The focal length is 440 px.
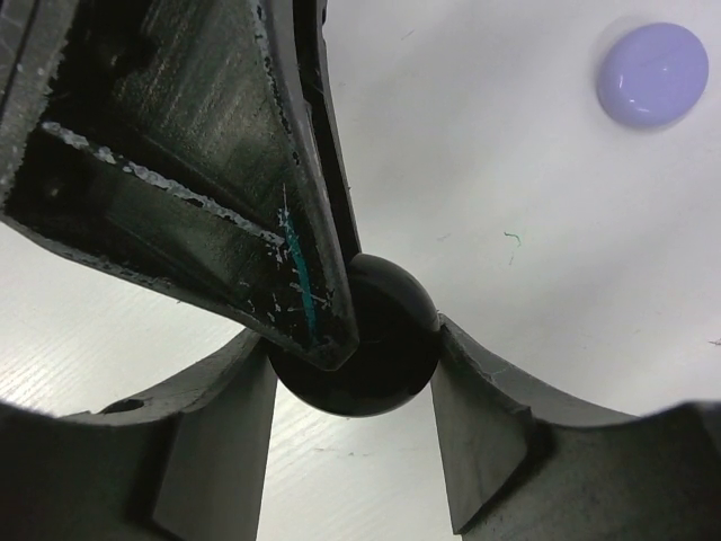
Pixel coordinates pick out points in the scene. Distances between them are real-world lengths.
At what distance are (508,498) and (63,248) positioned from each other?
94 millimetres

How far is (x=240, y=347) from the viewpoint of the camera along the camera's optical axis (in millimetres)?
109

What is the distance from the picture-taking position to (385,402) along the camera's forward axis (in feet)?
0.41

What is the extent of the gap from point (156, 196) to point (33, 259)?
0.730 ft

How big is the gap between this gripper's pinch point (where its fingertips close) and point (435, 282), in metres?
0.10

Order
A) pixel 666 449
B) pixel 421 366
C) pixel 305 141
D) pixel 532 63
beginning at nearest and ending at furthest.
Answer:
pixel 666 449, pixel 305 141, pixel 421 366, pixel 532 63

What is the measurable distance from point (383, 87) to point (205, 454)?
8.35 inches

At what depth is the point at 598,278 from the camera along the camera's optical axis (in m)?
0.24

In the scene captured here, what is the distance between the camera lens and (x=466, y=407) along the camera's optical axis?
0.10 meters

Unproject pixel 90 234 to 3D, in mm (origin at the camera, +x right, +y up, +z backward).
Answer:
(-55, 8, -90)

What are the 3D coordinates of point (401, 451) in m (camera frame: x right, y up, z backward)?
(0.023, -0.102, -0.249)

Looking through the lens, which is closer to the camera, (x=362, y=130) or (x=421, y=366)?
(x=421, y=366)

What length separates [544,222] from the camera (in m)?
0.24

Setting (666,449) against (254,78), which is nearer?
(666,449)

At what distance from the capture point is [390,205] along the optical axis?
24.1 centimetres

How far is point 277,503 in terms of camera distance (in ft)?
0.84

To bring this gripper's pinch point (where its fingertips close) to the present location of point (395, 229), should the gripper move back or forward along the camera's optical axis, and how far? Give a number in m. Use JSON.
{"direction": "forward", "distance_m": 0.092}

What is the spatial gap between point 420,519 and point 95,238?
0.24m

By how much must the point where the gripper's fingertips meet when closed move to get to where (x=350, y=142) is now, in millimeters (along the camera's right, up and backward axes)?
(-3, 87, -90)

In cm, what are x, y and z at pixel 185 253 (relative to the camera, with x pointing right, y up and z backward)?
(-3.9, 0.4, -9.7)

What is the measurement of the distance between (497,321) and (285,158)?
18.7cm

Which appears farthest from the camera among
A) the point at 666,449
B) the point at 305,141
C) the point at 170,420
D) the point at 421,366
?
the point at 421,366

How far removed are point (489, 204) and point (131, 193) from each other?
19.0 centimetres

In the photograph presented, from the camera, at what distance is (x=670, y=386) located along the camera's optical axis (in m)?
0.24

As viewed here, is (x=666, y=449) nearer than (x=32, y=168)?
Yes

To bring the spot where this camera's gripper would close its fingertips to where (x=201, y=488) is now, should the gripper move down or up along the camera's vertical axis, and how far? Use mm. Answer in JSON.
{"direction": "down", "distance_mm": 19}

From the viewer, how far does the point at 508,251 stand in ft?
0.78
